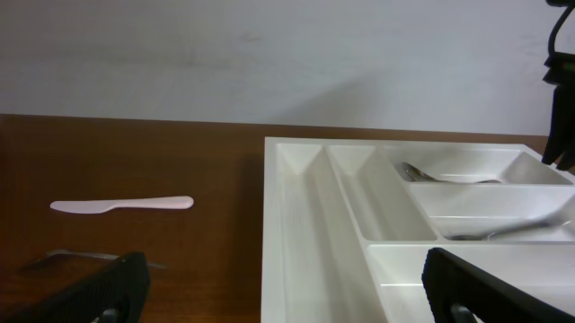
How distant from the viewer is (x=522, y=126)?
65.3cm

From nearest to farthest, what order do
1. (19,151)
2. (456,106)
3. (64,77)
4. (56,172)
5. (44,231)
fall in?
(44,231), (56,172), (19,151), (64,77), (456,106)

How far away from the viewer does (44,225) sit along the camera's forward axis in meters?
0.330

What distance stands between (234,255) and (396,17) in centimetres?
50.3

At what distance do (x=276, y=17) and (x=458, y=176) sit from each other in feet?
1.380

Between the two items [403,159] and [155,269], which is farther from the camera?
[403,159]

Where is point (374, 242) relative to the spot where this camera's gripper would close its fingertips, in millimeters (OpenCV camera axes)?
(82, 43, 181)

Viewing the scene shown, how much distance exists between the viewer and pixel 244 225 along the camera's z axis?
0.352 meters

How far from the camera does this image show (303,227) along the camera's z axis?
14.65 inches

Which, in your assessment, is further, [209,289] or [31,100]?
[31,100]

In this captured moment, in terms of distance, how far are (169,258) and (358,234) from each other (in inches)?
7.66

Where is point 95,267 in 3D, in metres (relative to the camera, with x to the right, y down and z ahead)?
(-0.191, 0.105, 0.286)

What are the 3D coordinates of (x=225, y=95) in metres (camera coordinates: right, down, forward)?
(-0.127, -0.136, 0.590)

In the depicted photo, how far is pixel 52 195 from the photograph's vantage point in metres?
0.377

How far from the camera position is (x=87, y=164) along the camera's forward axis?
44.2 cm

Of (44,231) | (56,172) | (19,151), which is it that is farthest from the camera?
(19,151)

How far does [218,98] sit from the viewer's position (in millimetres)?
593

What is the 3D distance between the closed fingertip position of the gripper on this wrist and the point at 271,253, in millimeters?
164

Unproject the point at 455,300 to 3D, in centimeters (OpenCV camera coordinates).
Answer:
(4.6, 3.8, 8.0)

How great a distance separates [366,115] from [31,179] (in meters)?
0.583

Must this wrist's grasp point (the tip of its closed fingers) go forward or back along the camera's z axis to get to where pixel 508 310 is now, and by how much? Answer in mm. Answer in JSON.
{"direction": "back", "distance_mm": 35}

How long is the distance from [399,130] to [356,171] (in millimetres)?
234

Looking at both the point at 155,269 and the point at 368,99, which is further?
the point at 368,99

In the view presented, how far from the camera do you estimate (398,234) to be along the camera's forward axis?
0.349 m

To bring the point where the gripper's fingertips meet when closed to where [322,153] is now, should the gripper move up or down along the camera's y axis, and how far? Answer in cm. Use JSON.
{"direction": "up", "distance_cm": 4.7}

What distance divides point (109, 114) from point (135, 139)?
0.423 ft

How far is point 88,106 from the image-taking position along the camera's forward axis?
584 mm
